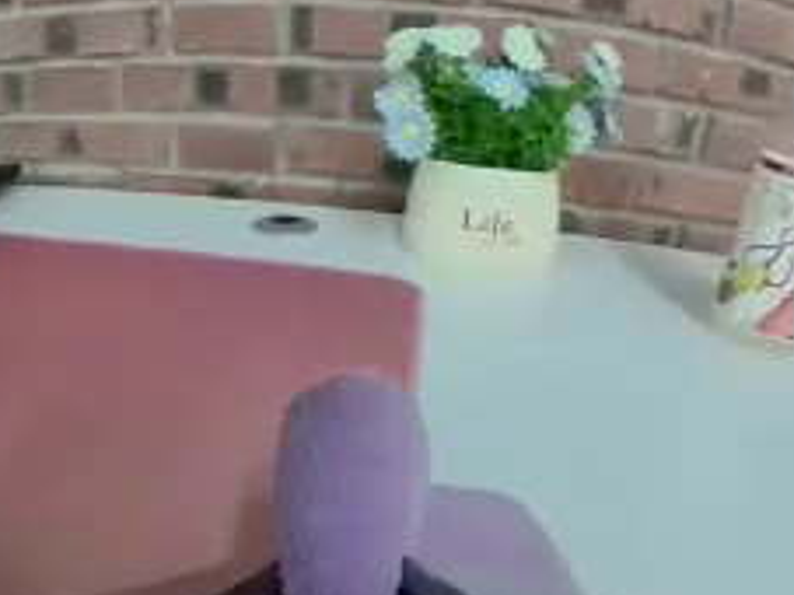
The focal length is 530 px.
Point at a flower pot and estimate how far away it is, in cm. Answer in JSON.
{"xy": [480, 222], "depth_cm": 38.2}
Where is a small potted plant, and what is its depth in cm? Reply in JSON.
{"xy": [491, 134], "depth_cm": 36.5}
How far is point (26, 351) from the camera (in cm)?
26.3
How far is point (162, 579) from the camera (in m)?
0.15
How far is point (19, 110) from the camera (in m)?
0.54
